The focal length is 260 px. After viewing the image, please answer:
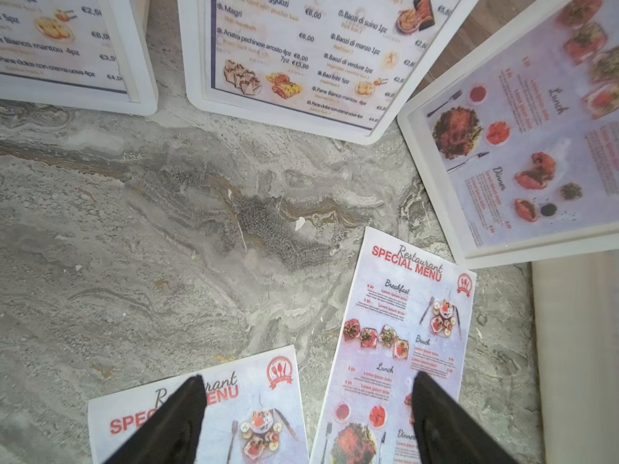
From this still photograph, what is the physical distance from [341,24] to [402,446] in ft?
1.010

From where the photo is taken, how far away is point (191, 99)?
0.197m

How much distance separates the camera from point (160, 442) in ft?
0.215

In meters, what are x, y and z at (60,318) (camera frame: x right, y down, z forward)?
(-0.160, 0.052, 0.165)

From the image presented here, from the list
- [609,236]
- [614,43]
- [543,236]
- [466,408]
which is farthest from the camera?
[466,408]

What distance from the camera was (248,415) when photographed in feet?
0.626

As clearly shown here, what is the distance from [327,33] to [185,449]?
0.205 meters

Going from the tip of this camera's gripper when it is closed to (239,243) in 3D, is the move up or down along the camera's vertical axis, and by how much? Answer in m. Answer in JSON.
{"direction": "up", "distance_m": 0.044}

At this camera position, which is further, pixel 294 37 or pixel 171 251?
pixel 171 251

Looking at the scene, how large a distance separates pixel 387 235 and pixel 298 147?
113 mm

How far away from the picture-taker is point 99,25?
14.3cm

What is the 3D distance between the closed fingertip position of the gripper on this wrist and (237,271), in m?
0.124

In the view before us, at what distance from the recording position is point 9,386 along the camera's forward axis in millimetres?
153

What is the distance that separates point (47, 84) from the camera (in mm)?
165

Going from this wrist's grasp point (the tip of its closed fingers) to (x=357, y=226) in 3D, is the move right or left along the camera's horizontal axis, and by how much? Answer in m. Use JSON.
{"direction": "right", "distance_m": 0.044}

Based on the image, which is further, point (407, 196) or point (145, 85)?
point (407, 196)

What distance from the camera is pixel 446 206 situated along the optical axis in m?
0.272

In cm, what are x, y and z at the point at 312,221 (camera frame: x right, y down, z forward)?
(0.3, -0.8, 22.6)

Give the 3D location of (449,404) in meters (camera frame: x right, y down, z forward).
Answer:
(0.041, 0.047, 0.075)

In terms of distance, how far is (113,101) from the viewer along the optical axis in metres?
0.181

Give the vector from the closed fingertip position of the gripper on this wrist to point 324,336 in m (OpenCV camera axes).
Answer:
(0.013, 0.030, 0.122)

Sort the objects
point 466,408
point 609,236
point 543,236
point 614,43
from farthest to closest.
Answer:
point 466,408 > point 543,236 > point 609,236 > point 614,43

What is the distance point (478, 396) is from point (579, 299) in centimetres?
12.7

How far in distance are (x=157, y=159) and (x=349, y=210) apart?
160 mm

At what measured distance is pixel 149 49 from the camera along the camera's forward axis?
0.203 metres

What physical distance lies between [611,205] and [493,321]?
141 millimetres

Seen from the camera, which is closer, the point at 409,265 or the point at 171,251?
the point at 171,251
